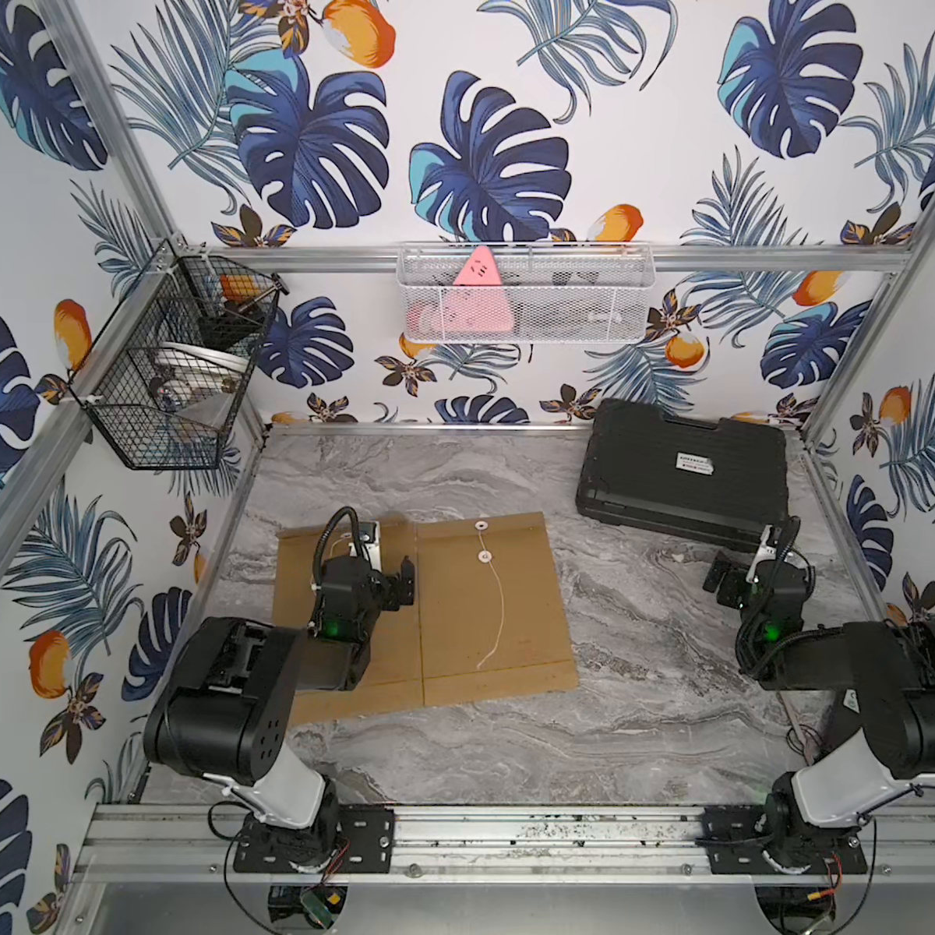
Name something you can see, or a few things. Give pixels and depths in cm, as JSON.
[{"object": "black plastic tool case", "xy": [728, 480], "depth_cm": 107.2}]
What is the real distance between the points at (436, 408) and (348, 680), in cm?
68.9
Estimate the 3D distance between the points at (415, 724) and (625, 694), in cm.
31.9
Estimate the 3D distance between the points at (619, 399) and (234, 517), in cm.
82.1
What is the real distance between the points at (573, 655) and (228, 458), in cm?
78.6
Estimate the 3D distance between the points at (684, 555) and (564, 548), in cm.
21.6
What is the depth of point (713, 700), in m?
0.884
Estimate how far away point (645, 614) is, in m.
0.974
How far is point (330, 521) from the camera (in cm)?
70.1
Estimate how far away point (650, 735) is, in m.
0.850
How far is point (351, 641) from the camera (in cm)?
76.1
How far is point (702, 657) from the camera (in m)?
0.927
